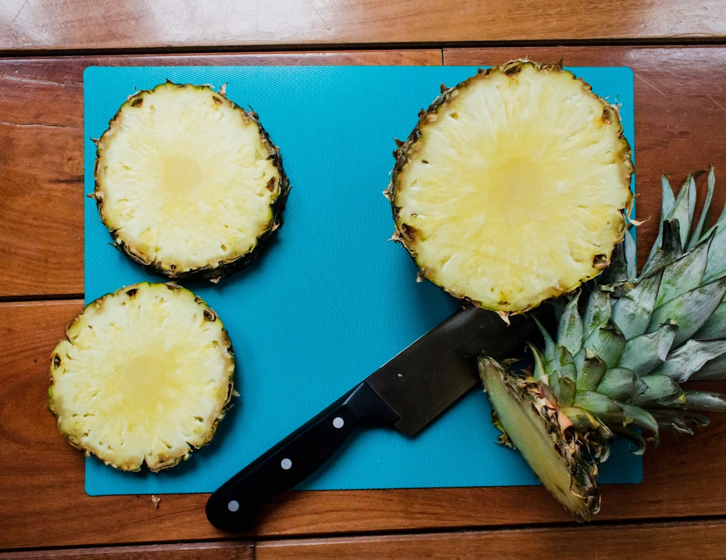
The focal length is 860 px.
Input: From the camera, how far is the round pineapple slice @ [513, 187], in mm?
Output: Somewhere near 468mm.
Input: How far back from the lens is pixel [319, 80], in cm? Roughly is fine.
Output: Close to 55cm.
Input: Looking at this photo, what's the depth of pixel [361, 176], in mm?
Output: It's about 555mm away.
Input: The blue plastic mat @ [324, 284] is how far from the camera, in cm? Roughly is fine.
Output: Roughly 55cm from the viewpoint.
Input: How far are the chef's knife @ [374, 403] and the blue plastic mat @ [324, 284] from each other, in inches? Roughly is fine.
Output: Roughly 3in in a straight line.
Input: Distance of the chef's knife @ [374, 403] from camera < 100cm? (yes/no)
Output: Yes.
